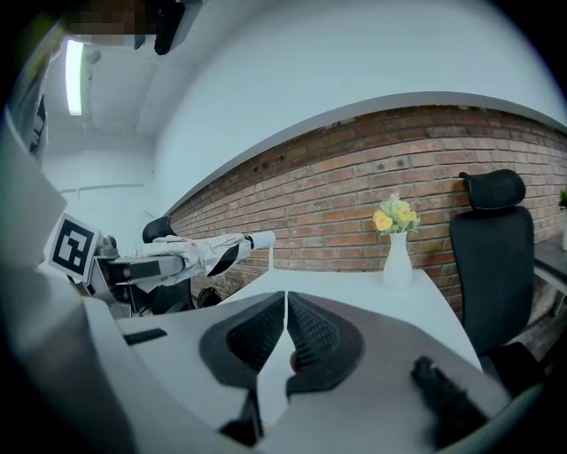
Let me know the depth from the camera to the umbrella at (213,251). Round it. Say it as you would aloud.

nineteen centimetres

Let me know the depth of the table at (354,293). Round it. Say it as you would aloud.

forty-three centimetres

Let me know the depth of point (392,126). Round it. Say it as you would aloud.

forty centimetres

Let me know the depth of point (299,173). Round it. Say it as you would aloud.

sixty-six centimetres

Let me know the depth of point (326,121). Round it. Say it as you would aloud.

forty-eight centimetres

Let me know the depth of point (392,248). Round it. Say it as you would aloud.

thirty-nine centimetres

